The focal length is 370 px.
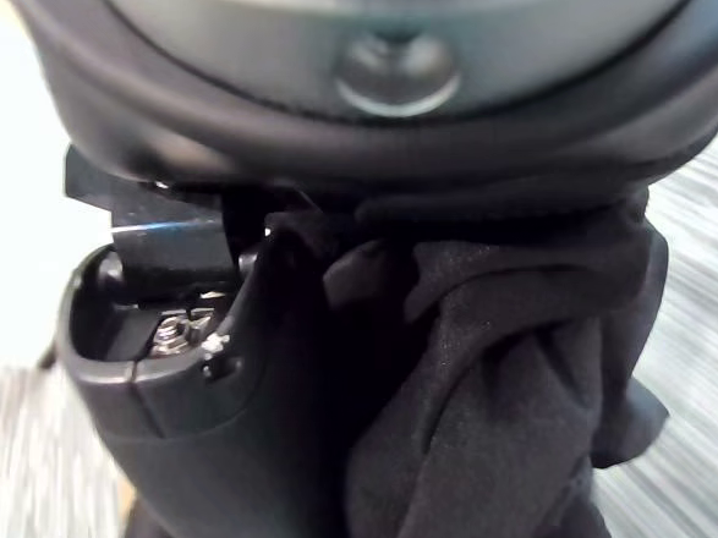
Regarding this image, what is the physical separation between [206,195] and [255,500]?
5.6cm

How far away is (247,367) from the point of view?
60 millimetres

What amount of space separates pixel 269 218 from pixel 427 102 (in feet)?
0.122

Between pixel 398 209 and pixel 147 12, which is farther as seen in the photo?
pixel 398 209

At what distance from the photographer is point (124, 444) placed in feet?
0.199

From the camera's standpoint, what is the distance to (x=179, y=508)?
0.220ft

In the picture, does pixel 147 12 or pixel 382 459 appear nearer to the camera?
pixel 147 12

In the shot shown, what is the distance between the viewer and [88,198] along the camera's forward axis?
0.067 metres

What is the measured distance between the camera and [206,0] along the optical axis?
1.60 inches

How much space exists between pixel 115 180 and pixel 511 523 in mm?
92

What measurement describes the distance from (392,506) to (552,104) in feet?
0.242

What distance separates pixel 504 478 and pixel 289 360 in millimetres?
44

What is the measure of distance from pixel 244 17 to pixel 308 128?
0.014m

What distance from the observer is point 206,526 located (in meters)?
0.070

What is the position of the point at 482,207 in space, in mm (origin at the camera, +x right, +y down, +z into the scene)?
(22, -11, 65)

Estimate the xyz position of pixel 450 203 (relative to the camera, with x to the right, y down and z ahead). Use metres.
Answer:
(0.016, -0.011, 0.064)

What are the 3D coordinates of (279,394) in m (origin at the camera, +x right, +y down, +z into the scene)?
(-0.014, 0.023, 0.066)

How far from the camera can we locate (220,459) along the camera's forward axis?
2.47 inches

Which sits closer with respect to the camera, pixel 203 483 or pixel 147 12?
pixel 147 12

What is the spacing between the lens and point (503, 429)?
6.5 cm

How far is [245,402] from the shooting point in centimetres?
6.1
